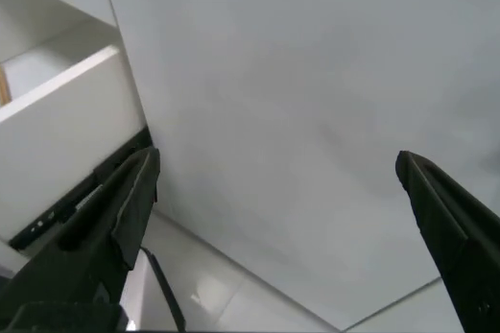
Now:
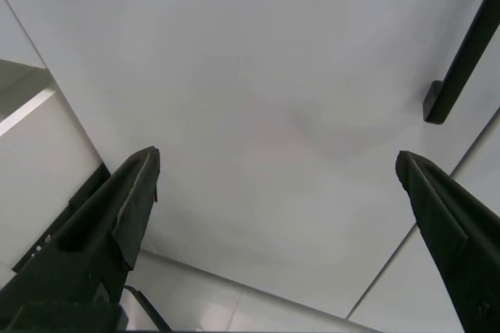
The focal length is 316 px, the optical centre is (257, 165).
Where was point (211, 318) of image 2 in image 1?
[211, 292]
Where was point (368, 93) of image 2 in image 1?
[447, 138]
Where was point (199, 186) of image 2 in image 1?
[235, 174]
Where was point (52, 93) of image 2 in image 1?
[115, 52]
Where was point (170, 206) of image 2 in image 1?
[201, 183]
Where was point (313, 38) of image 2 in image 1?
[407, 69]
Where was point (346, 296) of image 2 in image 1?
[351, 312]
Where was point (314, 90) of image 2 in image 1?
[388, 120]
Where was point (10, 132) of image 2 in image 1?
[69, 83]
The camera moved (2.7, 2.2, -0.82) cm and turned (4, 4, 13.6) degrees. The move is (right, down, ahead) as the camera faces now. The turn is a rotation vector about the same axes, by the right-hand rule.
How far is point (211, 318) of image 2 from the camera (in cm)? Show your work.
Match in image 1: (211, 292)
Lens distortion: small
Without the rotation = (211, 292) rotated by (-4, -4, -13.6) degrees = (222, 330)
Disparity in y = 330 - 318 = 12 px
Pixels from centre = 330 - 165 = 165 px
Depth = (focal length × move down - pixels from centre × move ahead) / disparity = (316 × 2.2 - 165 × (-0.82)) / 12 = (695.2 - (-135.3)) / 12 = 830.5 / 12 = 69.2 cm
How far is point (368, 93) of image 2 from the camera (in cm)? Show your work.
Match in image 1: (447, 138)
Lens distortion: small
Without the rotation = (447, 138) rotated by (-4, -4, -13.6) degrees = (409, 121)
Disparity in x = 409 - 368 = 41 px
Pixels from centre = 409 - 257 = 152 px
Depth = (focal length × move right - pixels from centre × move ahead) / disparity = (316 × 2.7 - 152 × (-0.82)) / 41 = (853.2 - (-124.64)) / 41 = 977.84 / 41 = 23.8 cm
